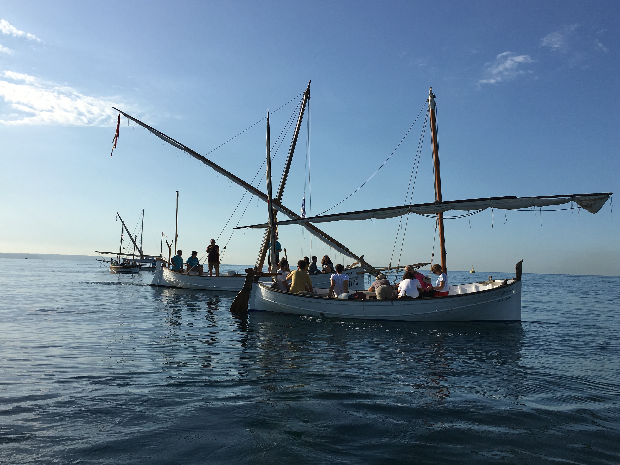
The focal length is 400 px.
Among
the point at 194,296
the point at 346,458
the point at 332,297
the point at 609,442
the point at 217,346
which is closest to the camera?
the point at 346,458

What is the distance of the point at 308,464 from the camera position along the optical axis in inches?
150

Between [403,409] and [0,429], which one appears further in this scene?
[403,409]

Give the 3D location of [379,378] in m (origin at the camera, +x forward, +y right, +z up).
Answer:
(7.26, 1.27, -2.66)

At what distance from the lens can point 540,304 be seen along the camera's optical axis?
27.6m

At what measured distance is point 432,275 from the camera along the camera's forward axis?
19179 mm

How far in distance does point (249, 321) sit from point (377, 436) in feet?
36.4

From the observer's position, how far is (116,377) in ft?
21.7

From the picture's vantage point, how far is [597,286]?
218 feet

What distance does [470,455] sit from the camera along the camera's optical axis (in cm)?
415

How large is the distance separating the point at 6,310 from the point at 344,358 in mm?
15482

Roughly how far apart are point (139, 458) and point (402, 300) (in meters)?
11.5

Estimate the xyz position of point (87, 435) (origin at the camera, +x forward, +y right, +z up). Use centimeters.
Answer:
(426, -242, -221)

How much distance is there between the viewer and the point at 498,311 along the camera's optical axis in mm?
14648

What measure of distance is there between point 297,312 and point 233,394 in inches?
408

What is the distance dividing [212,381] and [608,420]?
5.81 m

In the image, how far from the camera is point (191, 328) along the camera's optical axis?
1290 centimetres

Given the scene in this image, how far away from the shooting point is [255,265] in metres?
22.4

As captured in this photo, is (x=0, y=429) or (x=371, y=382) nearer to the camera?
(x=0, y=429)

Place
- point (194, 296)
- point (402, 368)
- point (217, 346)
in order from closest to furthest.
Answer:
1. point (402, 368)
2. point (217, 346)
3. point (194, 296)

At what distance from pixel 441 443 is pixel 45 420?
461cm

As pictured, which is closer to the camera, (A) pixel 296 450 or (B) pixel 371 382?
(A) pixel 296 450

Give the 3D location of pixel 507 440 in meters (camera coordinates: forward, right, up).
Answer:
(4.58, 2.25, -2.38)
